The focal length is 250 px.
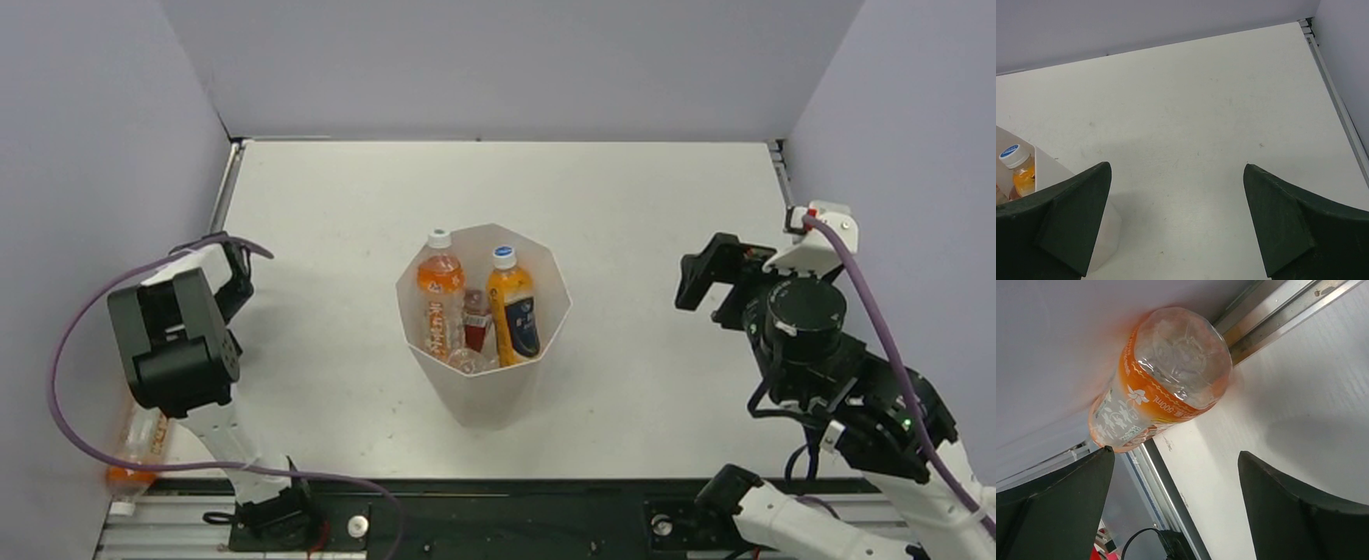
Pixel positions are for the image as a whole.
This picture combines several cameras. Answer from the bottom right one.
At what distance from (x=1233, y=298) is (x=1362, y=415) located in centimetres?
11.8

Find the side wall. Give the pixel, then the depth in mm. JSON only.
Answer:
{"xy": [1053, 342], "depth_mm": 124}

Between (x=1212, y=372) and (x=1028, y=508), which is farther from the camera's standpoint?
(x=1212, y=372)

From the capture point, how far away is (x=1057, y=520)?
0.086 meters

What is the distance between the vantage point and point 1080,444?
0.527 m

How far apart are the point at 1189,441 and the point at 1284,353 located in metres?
0.122

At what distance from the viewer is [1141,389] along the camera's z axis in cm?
13.8

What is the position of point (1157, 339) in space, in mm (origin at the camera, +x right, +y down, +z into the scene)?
(-13, -42, 131)

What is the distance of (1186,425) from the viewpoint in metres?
0.222

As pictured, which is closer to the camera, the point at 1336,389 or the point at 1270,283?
the point at 1336,389

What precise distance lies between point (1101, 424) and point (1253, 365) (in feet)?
0.464

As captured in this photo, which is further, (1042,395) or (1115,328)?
(1042,395)

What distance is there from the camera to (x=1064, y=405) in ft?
0.760

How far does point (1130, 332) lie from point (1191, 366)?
47 mm

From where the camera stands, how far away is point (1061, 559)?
0.292ft

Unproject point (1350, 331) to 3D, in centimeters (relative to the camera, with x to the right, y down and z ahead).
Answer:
(7.0, -3.7, 10.3)

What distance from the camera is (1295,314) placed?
142 mm

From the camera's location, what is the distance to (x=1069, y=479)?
0.314 feet
